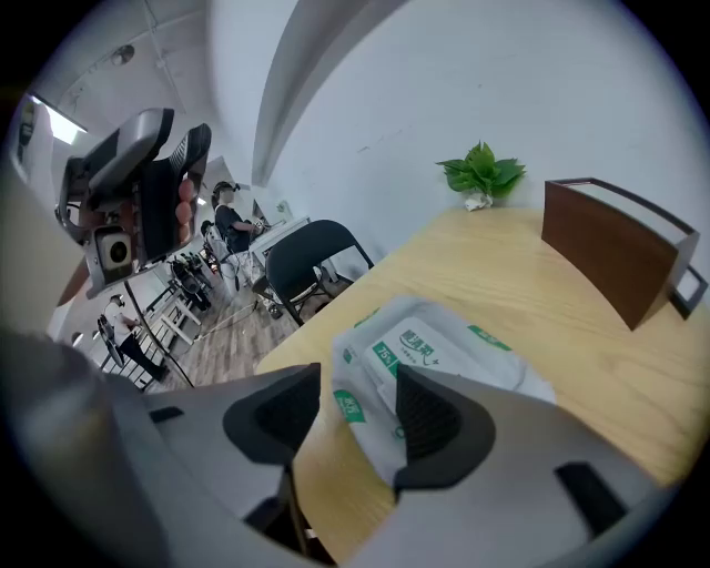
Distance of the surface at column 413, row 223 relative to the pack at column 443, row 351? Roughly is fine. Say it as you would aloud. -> sixty-one centimetres
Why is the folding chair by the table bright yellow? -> The chair by the table is black, not yellow.
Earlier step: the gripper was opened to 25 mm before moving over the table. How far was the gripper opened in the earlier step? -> 25 mm
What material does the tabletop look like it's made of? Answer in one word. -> Wood
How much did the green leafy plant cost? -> The photo can't show what the plant cost.
